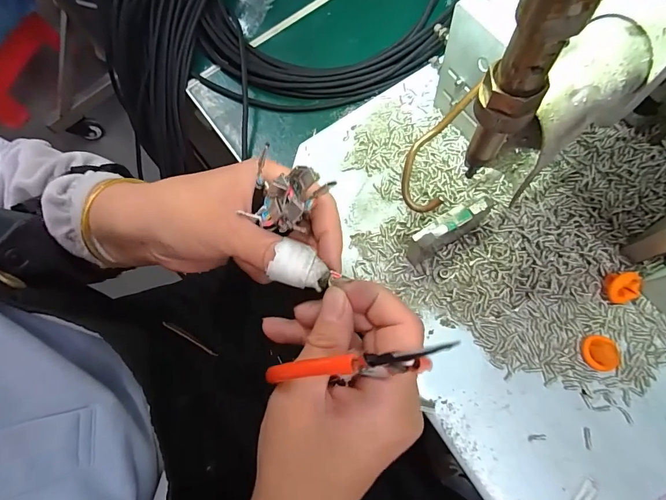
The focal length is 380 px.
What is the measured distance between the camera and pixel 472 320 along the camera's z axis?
235 mm

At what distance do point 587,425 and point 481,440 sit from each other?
0.194 feet

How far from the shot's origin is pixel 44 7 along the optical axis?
137.6cm

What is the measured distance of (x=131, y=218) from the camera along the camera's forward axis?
0.199 m

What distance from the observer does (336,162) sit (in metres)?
0.278

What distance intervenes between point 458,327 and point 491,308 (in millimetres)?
23

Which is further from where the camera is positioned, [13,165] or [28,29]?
[28,29]

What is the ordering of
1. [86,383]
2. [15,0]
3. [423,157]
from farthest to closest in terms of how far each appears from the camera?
1. [15,0]
2. [423,157]
3. [86,383]

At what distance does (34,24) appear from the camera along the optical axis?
1200 millimetres

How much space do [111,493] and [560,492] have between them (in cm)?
23.6

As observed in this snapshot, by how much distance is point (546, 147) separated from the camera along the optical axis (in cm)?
14.9

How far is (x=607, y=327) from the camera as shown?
8.92 inches

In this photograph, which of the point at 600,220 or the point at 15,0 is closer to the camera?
the point at 600,220

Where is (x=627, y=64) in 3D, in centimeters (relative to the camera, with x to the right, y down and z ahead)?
(10.5, -6.6, 13.6)

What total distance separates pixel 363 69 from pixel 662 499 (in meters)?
0.328

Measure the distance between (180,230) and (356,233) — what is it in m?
0.115

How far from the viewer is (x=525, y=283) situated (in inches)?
9.29

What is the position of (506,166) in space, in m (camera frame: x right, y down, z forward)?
(0.085, -0.041, 0.186)

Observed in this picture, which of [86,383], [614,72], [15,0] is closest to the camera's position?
[614,72]

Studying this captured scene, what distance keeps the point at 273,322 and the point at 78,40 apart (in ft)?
5.305

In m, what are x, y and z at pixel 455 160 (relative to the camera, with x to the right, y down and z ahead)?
(0.086, -0.063, 0.267)

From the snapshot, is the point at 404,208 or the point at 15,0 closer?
the point at 404,208

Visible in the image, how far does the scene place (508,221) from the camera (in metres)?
0.246
